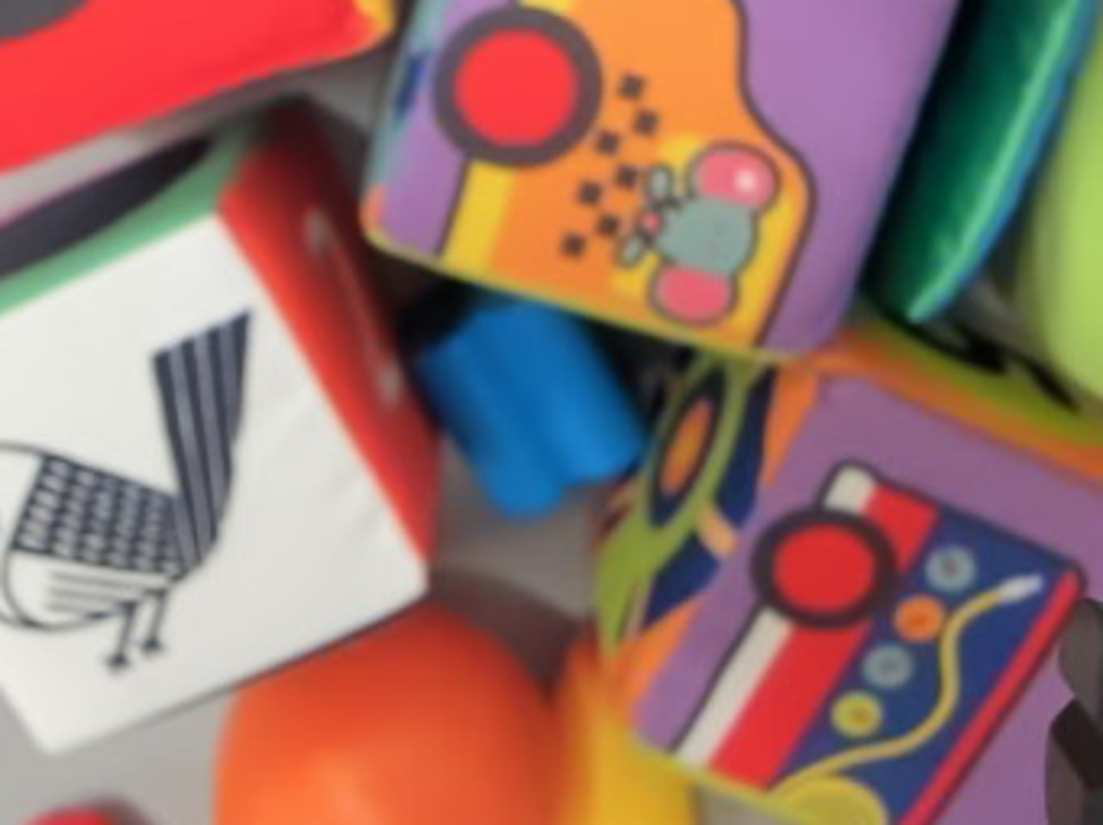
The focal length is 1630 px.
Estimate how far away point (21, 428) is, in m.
0.272
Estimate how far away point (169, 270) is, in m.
0.264
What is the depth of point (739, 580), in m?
0.278
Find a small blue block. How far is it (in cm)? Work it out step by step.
Pixel: (522, 389)
Edge pixels: (473, 304), (581, 484)
Apparent size = sqrt((581 - 473)^2 + (484 - 304)^2) = 210 px
Physical size: about 4.2 cm
Distance from the camera = focal length * physical size / apparent size = 1630 * 4.2 / 210 = 32.6 cm
